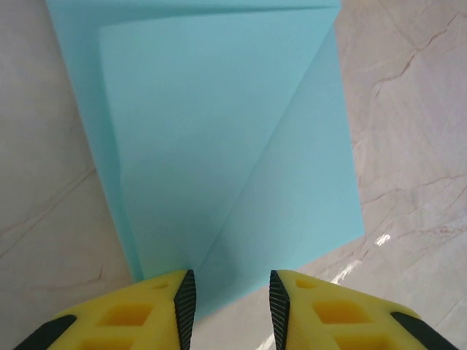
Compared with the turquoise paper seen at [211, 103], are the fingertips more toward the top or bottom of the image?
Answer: Bottom
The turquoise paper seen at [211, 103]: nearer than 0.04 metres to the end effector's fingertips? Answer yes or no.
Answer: No
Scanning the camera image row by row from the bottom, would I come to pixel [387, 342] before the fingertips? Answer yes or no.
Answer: Yes
